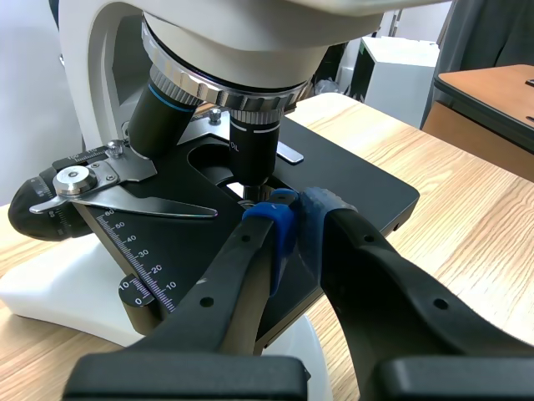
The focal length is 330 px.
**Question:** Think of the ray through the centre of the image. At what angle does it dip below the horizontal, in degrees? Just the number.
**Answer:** 40

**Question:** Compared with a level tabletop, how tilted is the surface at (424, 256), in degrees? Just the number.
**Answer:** 0

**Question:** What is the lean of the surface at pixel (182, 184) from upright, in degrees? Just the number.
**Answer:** 89

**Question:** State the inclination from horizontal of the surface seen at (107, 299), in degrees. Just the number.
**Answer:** 33

